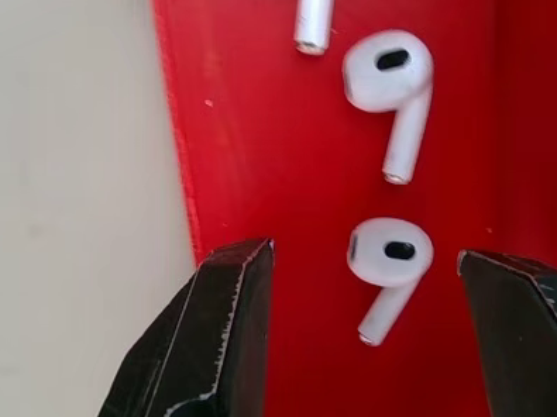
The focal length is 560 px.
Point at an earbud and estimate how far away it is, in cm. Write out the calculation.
Position in the image: (387, 68)
Edge pixels: (356, 107), (429, 107)
Apparent span = 429 − 356 = 73 px
True span ≈ 1.5 cm
Depth = focal length × true span ÷ apparent span = 560 × 1.5 ÷ 73 = 11.5 cm
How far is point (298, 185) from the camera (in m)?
0.121
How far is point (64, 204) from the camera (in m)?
0.117
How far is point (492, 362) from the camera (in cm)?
9.2
